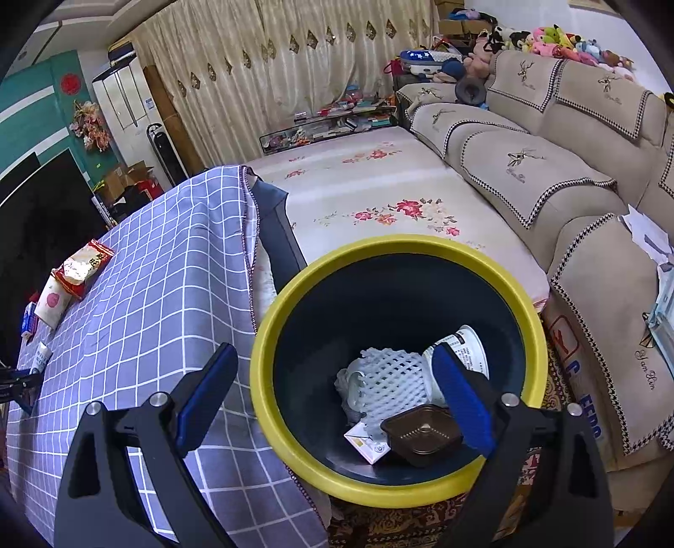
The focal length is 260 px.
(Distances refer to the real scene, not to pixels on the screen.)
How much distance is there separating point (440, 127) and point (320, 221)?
878mm

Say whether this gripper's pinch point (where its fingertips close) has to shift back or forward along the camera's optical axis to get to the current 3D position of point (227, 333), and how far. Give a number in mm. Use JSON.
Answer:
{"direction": "forward", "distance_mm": 70}

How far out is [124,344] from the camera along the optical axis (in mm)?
170

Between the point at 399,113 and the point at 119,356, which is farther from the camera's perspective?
the point at 399,113

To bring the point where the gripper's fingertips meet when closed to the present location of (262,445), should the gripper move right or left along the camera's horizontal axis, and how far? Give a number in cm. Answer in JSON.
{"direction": "left", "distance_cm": 5.1}

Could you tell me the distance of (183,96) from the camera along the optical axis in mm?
1802

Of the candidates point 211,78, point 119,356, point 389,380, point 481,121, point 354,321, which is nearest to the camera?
point 119,356

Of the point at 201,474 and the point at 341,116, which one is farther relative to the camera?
the point at 341,116

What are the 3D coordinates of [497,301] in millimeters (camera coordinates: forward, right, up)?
(192, 142, -21)

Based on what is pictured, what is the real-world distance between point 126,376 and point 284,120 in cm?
268.1

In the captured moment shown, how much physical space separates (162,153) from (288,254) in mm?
2102

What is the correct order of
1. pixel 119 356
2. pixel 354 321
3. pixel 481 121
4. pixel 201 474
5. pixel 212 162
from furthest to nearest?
pixel 212 162 > pixel 481 121 > pixel 354 321 > pixel 119 356 > pixel 201 474

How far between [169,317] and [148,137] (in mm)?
2326

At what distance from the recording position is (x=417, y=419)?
0.217 metres

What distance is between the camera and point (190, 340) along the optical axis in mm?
161

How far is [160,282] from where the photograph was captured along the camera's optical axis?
21.3 cm

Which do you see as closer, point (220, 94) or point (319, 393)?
point (319, 393)

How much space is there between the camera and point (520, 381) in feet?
0.475

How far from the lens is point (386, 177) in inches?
51.56

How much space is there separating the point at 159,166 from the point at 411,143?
215.3 centimetres

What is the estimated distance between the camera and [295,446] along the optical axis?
0.469 ft

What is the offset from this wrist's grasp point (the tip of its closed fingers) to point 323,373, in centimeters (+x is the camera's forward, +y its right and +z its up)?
(16.3, -1.4, -7.7)

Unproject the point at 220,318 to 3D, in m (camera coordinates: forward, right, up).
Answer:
(0.202, -0.096, -0.035)

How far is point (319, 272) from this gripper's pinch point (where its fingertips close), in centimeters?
12.0

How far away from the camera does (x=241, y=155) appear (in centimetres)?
238.6

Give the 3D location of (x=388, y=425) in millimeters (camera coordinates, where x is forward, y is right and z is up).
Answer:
(214, 51, -141)

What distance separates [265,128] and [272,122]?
92mm
